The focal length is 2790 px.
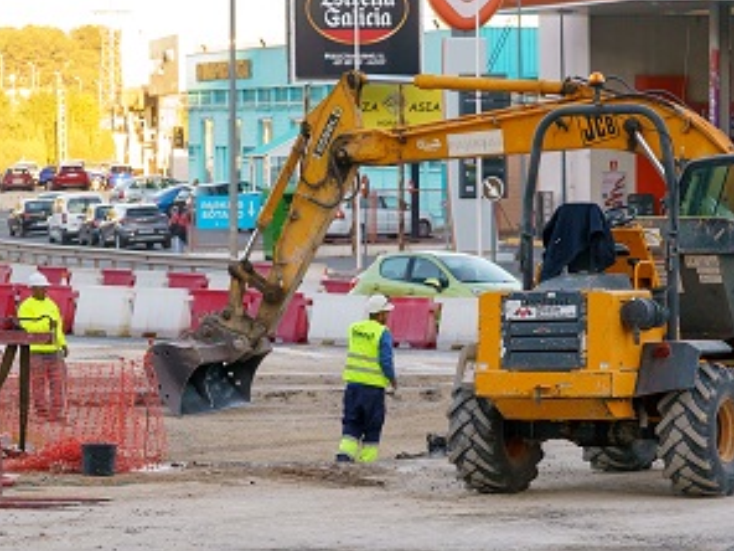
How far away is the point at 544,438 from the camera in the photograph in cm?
2307

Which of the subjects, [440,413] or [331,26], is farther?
[331,26]

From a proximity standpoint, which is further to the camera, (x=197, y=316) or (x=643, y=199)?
(x=197, y=316)

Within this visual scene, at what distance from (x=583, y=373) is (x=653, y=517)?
135cm

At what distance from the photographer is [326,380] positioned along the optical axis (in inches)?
1504

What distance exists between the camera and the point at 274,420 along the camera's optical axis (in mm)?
31635

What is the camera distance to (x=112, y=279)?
5262cm

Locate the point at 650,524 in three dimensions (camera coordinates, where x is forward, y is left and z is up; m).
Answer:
(20.62, -2.10, -1.85)

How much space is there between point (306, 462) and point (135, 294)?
808 inches

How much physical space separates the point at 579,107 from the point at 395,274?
20.8 meters

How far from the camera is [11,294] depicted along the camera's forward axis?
4685 cm

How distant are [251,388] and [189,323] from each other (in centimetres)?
1294

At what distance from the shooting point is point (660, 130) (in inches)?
905

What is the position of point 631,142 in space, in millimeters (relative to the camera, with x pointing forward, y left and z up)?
(24827, -2346, 1178)

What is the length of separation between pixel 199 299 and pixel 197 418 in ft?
47.9

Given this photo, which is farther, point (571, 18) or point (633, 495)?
point (571, 18)

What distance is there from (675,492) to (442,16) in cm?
4688

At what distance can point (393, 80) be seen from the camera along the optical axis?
89.9 ft

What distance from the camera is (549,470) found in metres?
25.9

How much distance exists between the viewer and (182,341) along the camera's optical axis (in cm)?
2974

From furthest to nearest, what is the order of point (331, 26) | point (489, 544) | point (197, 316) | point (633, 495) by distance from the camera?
point (331, 26) → point (197, 316) → point (633, 495) → point (489, 544)

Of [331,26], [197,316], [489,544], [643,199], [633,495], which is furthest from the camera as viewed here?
[331,26]

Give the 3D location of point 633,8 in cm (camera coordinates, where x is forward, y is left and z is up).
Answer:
(7002, -667, 667)
